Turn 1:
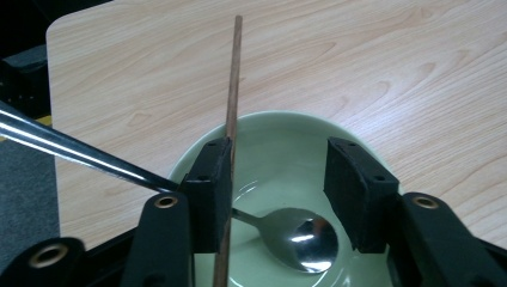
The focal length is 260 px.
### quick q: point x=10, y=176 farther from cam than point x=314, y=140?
Yes

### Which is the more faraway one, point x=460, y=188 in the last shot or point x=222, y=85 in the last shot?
Point x=222, y=85 in the last shot

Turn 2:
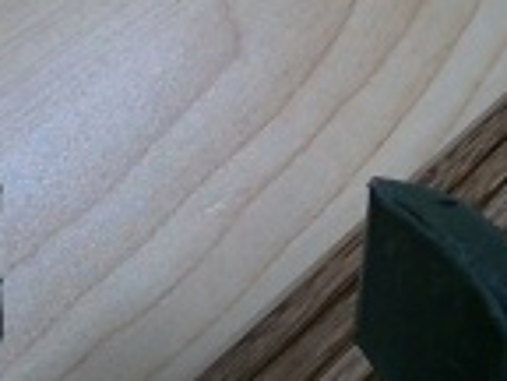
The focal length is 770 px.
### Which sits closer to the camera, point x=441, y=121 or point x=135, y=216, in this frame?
Point x=135, y=216

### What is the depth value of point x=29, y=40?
15.1 centimetres

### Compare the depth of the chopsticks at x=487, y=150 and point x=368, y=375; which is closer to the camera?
Point x=368, y=375

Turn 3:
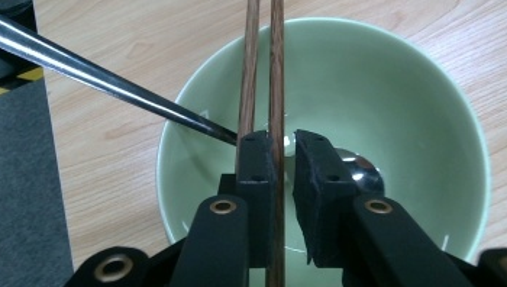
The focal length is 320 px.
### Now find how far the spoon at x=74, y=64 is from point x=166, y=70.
11.5 centimetres

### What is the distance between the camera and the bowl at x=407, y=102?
13.8 centimetres

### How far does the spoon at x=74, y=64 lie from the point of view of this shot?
11.0 centimetres

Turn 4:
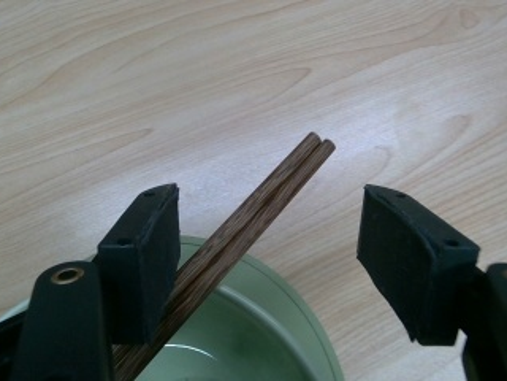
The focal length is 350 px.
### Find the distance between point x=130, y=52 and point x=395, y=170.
16.8 centimetres

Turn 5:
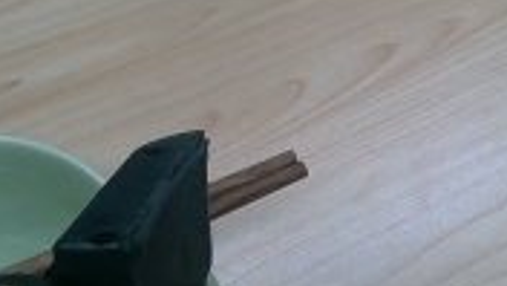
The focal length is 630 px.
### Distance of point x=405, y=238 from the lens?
24.0 centimetres

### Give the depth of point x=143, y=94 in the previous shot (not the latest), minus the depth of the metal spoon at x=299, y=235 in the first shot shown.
4.8 centimetres

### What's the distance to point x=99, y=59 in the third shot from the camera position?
23.3 centimetres

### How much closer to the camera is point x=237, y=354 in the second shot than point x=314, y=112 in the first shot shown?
9.3 centimetres

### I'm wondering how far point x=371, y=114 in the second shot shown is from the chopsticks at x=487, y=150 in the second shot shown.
2.3 centimetres

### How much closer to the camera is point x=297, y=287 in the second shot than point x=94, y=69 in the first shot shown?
12.0 centimetres

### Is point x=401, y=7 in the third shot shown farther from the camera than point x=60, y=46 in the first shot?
No

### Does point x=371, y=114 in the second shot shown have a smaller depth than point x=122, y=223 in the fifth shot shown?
No

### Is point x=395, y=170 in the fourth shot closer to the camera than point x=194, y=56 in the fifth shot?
Yes

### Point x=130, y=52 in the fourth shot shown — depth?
20.7 centimetres

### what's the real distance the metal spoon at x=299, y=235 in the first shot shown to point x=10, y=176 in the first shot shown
117.7 centimetres

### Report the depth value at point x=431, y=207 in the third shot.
12.8 centimetres

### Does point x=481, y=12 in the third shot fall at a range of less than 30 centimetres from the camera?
Yes

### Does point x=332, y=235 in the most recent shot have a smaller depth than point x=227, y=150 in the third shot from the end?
No

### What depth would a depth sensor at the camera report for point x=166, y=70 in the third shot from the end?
22.2 centimetres

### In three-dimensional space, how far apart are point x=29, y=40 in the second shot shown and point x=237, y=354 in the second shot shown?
7.5 centimetres

